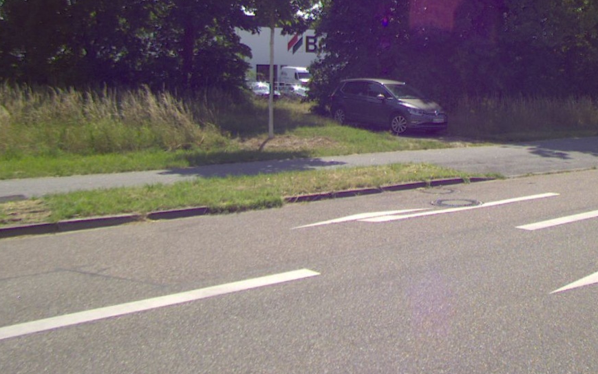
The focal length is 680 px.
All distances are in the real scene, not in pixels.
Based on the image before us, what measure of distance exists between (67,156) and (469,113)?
13.8 m

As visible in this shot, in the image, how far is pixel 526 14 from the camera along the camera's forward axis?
24.6 metres

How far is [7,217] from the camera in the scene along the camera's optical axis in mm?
8397

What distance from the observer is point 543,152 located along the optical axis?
16.4 meters

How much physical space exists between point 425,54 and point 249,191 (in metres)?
18.1

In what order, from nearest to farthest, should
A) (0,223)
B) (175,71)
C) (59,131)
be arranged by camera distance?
(0,223)
(59,131)
(175,71)

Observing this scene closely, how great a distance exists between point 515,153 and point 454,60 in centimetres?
1036

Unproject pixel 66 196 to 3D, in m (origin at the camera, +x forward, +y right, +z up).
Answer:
(9.38, -2.97, -0.09)

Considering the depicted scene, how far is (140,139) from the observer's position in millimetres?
14903

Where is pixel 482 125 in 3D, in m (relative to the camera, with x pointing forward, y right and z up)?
(21.46, 5.93, 1.85)

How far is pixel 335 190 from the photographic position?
1060 cm

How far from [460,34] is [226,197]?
22.6m

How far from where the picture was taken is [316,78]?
2951 centimetres

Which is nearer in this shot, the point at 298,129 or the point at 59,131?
the point at 59,131

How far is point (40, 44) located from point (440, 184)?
781 inches

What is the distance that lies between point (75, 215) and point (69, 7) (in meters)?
22.4

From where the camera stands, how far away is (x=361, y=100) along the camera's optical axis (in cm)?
2140

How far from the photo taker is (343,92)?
22191 millimetres

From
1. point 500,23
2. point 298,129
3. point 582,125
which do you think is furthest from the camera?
point 500,23

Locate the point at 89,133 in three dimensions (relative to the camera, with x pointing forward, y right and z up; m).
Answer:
(14.31, -4.15, 1.07)

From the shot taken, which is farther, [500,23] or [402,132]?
[500,23]

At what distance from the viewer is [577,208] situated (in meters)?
9.01

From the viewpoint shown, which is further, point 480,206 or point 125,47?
point 125,47
